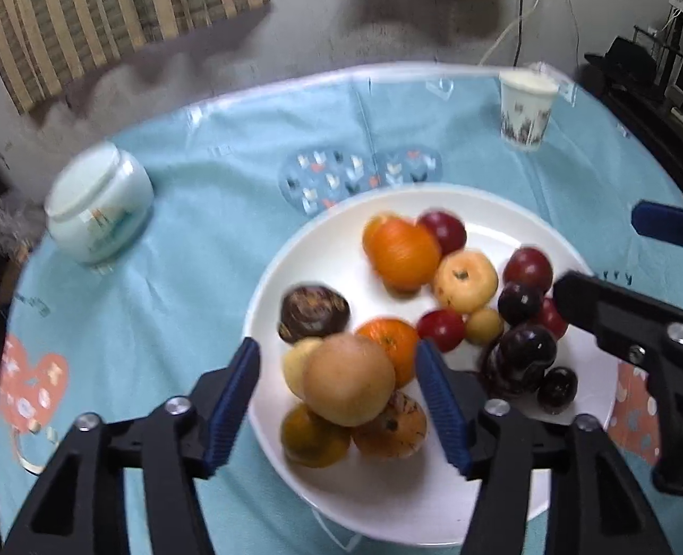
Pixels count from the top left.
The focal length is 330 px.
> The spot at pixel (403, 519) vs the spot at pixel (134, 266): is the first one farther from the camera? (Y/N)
N
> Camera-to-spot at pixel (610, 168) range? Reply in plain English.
282 mm.
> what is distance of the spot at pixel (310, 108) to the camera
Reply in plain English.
It's roughly 383 mm from the lens.
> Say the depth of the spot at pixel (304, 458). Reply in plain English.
It's 149 mm away.
